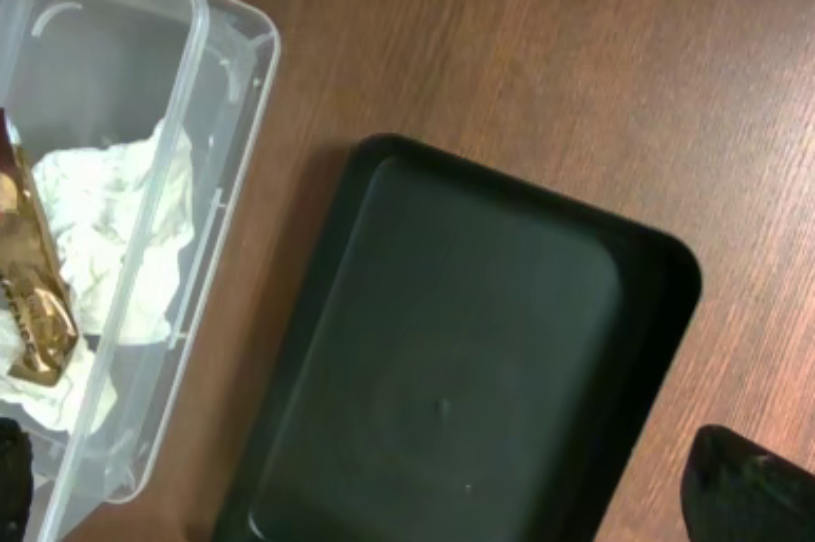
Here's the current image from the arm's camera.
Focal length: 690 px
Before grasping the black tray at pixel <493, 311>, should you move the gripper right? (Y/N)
Y.
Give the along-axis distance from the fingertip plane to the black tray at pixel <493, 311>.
About 254 millimeters.
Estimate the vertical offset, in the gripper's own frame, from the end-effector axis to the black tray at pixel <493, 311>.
Down by 141 millimeters.
